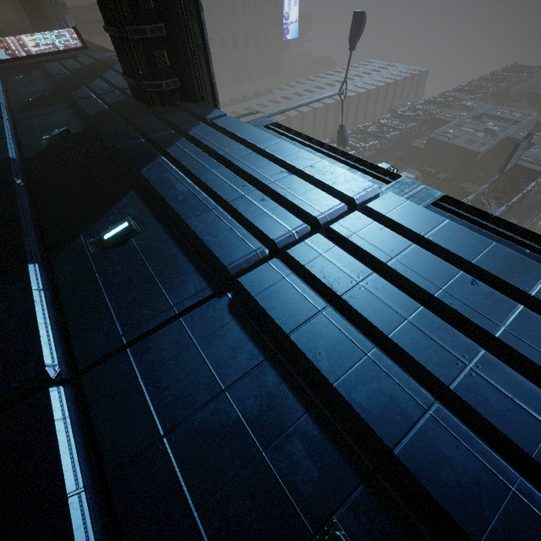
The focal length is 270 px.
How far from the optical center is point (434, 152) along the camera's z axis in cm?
3272

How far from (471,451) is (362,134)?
132ft

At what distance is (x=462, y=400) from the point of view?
272 centimetres

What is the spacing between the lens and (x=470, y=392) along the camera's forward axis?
9.04 feet

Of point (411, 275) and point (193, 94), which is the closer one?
point (411, 275)

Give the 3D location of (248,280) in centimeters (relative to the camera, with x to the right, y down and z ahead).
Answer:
(-31, 14, 394)

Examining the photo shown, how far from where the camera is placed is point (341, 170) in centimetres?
590

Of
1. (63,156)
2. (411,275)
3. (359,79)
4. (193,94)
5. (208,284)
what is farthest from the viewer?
(359,79)

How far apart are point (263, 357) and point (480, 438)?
2280 millimetres

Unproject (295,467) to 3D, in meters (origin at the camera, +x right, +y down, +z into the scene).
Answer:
(0.24, 1.89, 2.60)

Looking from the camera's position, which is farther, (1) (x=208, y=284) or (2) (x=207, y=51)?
(2) (x=207, y=51)

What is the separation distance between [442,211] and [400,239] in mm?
1909

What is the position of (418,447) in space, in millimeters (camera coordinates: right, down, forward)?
(1348, 1619, 2473)

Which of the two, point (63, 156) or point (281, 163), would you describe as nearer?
point (281, 163)

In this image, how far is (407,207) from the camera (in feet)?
16.0

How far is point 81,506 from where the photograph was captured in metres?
2.37

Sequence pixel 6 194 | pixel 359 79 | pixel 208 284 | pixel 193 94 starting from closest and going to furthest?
pixel 208 284, pixel 6 194, pixel 193 94, pixel 359 79

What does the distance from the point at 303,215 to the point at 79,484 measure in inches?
180

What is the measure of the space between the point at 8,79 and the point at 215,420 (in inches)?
886

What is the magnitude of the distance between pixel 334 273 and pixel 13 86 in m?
19.8

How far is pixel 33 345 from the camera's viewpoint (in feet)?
11.2

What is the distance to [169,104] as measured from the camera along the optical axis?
9.36 meters

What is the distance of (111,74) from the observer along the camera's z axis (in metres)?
13.5
